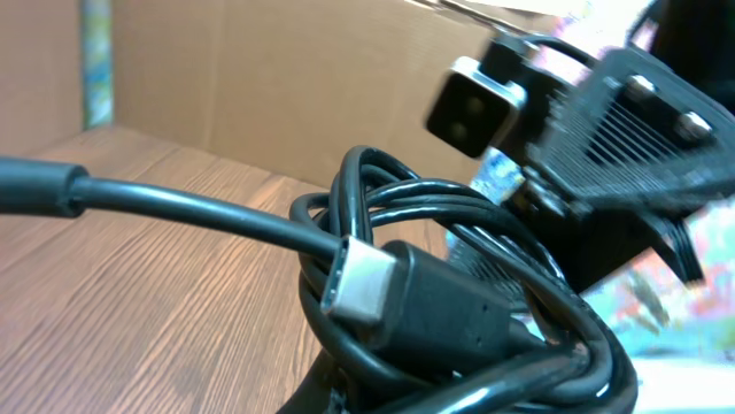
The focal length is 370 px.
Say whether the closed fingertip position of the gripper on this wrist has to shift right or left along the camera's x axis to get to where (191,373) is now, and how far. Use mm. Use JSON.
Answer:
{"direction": "left", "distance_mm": 200}

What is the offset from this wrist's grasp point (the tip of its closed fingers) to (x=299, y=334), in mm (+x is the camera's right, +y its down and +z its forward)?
(-94, 139, 416)

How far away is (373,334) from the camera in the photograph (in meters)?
0.075

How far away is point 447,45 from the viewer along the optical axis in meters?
0.712

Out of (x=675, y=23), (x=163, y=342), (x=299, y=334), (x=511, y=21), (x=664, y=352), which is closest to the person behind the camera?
(x=675, y=23)

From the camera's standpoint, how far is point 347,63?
0.739 m

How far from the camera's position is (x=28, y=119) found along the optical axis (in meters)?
0.629

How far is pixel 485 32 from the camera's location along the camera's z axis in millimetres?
698

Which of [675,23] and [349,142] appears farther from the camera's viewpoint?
[349,142]

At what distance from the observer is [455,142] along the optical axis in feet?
0.721

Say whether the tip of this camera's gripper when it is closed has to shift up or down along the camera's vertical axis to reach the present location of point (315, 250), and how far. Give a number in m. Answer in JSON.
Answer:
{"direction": "up", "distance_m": 0.025}

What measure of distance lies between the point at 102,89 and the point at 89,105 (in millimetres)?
49

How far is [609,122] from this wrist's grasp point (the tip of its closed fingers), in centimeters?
10.6

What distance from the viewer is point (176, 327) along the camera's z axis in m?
0.461

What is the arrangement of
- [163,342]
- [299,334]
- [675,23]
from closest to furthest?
[675,23], [163,342], [299,334]

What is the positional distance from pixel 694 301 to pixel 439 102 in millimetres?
1205

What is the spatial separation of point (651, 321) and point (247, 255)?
1.119 metres

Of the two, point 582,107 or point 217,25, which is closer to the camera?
point 582,107

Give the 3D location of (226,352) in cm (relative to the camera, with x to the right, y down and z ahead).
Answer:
(-17.3, 17.7, 45.3)

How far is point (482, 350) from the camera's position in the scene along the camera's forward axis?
3.26 inches

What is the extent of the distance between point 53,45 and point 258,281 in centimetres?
55.1

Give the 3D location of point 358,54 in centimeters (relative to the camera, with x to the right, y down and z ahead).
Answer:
(-1.9, -29.9, 72.9)

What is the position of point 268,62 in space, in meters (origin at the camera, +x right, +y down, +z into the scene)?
(-0.202, -0.290, 0.746)

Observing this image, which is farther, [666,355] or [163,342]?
[666,355]

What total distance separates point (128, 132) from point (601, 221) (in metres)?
0.924

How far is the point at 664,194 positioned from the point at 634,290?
1114 mm

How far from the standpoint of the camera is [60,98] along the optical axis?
686mm
